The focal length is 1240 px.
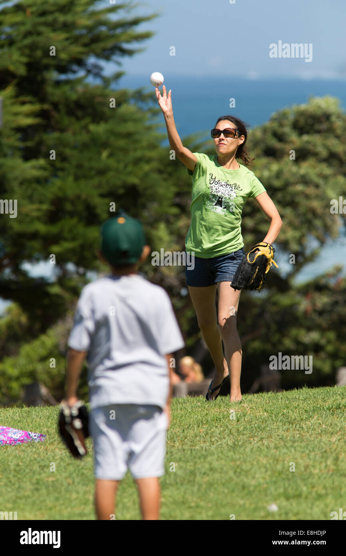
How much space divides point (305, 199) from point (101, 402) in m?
38.3

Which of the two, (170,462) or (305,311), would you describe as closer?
(170,462)

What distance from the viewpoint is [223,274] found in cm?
1042

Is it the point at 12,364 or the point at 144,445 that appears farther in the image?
the point at 12,364

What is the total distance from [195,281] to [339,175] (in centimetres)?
3703

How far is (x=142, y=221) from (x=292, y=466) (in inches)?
1293

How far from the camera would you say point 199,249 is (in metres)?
10.5

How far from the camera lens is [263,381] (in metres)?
38.9

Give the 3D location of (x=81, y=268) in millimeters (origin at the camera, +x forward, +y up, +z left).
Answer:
(37969, 300, 2810)

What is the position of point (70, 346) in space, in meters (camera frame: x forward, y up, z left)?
(5.32, -0.29, 0.44)

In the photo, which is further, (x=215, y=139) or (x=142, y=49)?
(x=142, y=49)

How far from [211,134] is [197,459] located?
135 inches

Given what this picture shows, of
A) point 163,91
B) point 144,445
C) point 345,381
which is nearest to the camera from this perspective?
point 144,445

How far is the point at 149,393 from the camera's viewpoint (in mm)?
5297

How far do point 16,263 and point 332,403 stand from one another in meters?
26.2

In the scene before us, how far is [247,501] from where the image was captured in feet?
22.8

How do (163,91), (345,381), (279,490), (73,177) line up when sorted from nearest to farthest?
(279,490)
(163,91)
(345,381)
(73,177)

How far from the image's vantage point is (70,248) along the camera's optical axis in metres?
34.2

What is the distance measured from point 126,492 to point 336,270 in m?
40.6

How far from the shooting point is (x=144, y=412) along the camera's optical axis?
209 inches

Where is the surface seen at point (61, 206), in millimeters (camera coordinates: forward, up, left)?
(35687, 2066, 3205)

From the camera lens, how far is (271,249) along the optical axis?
10562 millimetres

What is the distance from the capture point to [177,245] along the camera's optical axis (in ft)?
143
